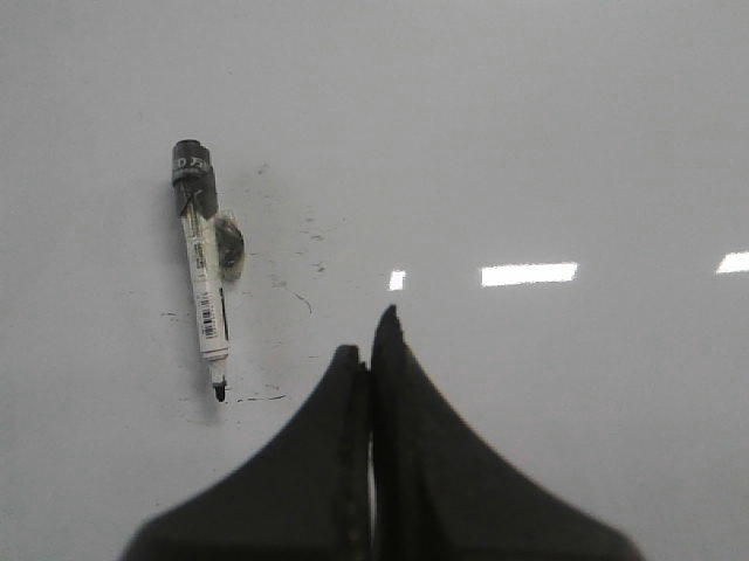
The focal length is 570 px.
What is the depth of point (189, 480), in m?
0.309
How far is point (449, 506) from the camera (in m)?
0.064
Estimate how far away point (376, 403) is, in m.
0.113
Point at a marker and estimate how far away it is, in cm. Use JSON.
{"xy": [193, 180], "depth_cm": 30.1}
